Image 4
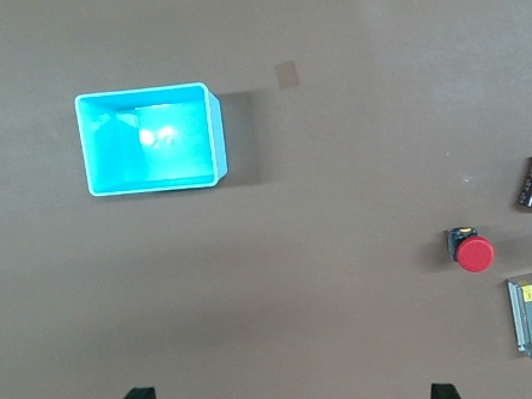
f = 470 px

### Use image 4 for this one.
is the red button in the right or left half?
right

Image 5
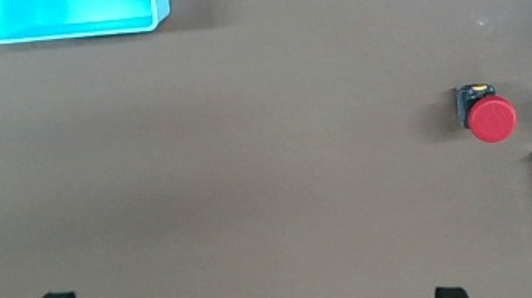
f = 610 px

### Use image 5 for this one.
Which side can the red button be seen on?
right

